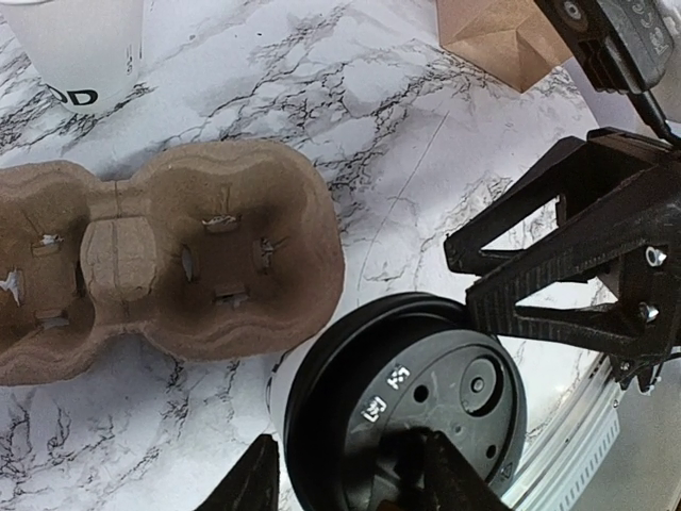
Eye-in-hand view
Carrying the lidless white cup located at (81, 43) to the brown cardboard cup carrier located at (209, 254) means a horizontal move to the right in the frame.
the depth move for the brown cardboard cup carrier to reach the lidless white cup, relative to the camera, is closer
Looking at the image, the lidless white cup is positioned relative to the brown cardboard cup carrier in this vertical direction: up.
